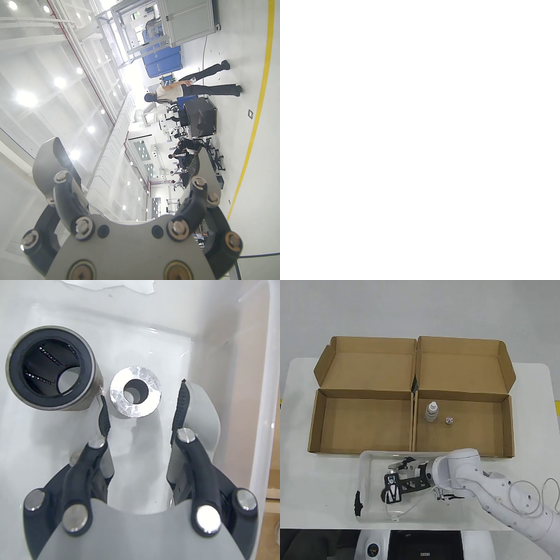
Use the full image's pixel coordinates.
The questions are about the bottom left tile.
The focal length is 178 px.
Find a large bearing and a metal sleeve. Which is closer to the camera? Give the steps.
Large bearing: at (86, 385), depth ≈ 10.6 cm
Metal sleeve: at (150, 402), depth ≈ 13.2 cm
Comparison: 10.6 < 13.2
Answer: large bearing
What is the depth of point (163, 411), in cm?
18.6
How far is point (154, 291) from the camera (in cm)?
13.9
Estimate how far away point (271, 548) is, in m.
0.192
